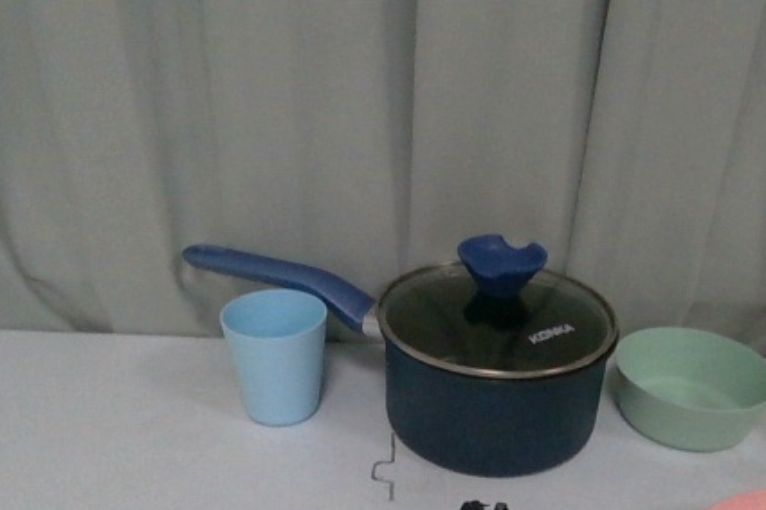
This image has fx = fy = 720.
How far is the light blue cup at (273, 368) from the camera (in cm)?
56.0
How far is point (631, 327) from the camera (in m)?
0.621
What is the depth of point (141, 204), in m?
0.565
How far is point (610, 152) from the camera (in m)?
0.521
